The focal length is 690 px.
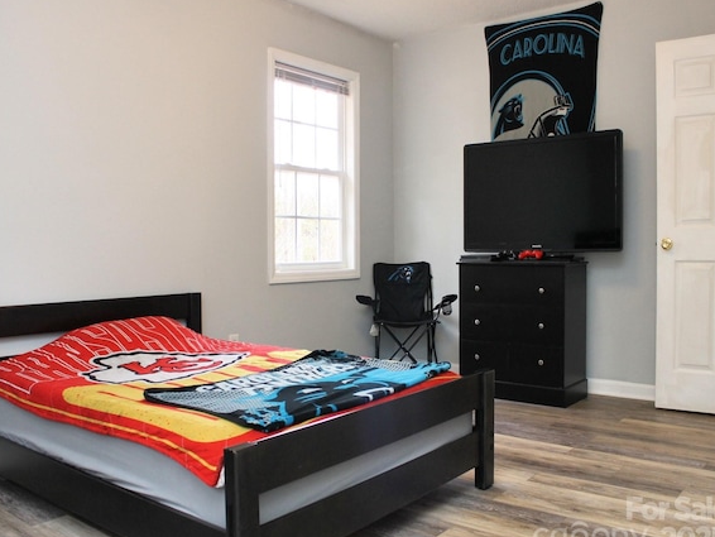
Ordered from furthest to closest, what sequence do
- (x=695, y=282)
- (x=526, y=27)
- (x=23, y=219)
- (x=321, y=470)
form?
(x=526, y=27), (x=695, y=282), (x=23, y=219), (x=321, y=470)

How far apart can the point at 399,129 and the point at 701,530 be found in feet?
12.7

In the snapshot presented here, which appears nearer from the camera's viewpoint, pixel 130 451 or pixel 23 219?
pixel 130 451

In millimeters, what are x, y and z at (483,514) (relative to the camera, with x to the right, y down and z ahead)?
(476, 933, 2608)

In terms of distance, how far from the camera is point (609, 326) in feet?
15.2

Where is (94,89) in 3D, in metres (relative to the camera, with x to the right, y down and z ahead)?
(-1.38, -0.94, 3.59)

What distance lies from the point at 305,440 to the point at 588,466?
66.9 inches

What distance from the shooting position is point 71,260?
3.50 m

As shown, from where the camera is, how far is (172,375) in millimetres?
2864

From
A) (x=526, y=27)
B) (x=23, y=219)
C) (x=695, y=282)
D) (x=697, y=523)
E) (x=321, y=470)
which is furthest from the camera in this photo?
(x=526, y=27)

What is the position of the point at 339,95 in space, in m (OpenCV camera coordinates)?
(-0.14, -1.31, 5.19)

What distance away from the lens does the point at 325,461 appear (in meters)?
2.09

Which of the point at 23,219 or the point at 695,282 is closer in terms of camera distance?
the point at 23,219

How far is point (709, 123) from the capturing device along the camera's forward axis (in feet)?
13.2

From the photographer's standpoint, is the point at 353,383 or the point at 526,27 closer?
the point at 353,383

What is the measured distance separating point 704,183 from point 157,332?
10.5 ft

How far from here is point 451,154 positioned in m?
5.33

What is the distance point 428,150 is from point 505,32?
3.42 ft

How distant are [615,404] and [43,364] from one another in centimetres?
334

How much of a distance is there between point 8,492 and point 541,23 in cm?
429

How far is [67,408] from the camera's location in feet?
8.15

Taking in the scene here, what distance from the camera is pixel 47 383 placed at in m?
2.69

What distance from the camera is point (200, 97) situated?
4109 mm
